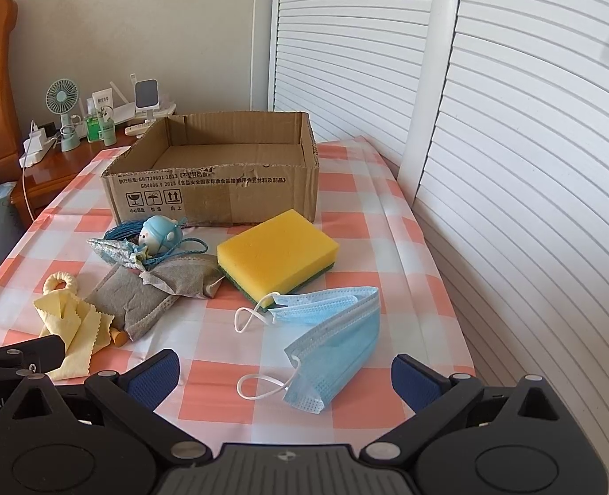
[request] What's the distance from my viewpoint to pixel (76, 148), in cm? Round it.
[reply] Roughly 74 centimetres
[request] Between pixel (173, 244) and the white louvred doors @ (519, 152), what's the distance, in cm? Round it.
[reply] Roughly 40 centimetres
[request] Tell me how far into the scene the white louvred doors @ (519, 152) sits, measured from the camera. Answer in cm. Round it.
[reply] Roughly 32 centimetres
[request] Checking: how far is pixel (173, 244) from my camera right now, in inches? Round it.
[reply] Roughly 13 inches
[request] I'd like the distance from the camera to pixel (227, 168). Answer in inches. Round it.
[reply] Roughly 13 inches
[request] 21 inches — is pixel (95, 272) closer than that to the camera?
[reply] Yes
